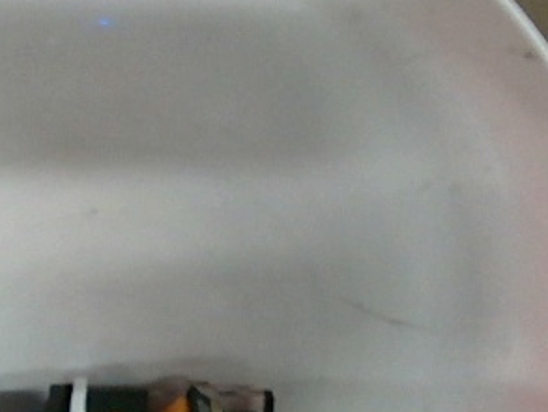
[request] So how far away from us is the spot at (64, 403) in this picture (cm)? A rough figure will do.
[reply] 13cm.
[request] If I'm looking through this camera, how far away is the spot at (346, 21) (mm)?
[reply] 124mm.
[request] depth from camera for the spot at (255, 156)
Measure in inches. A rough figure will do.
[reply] 5in.
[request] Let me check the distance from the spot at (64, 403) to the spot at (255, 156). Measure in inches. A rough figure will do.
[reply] 2in.
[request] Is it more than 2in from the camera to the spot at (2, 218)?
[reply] Yes.
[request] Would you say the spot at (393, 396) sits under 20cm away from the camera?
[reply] Yes.
